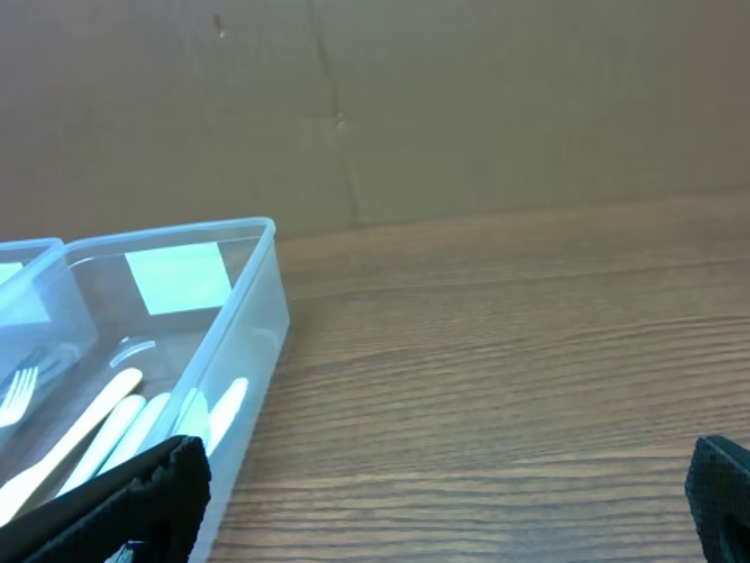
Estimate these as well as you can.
Given the gripper's current pointing direction, how far ahead of the fingertips is the white knife at pixel <2, 507>?
[1] 148 millimeters
[2] 323 millimeters
[3] 708 millimeters
Answer:
[1]
What horizontal-and-vertical displacement aligns the gripper with the white knife at pixel <2, 507>?
[1] 269 millimeters to the left, then 183 millimeters up
[2] 269 millimeters to the right, then 183 millimeters down
[3] 269 millimeters to the right, then 183 millimeters up
[4] 269 millimeters to the left, then 183 millimeters down
Answer:
[4]
Should the TCP slide left or right to align with the white plastic fork at pixel <10, 413>?
[1] right
[2] left
Answer:
[2]
